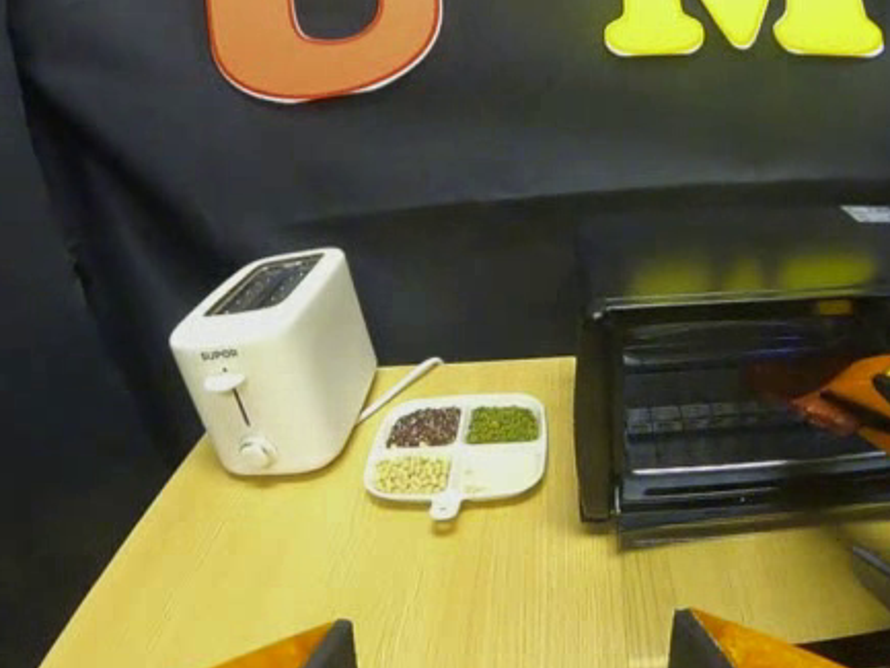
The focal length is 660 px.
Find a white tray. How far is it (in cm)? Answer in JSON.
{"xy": [492, 471], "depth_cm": 51.2}
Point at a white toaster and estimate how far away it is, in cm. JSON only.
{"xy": [272, 348], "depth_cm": 47.9}
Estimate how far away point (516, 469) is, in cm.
51.3
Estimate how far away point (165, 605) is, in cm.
39.6
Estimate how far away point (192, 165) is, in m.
0.641
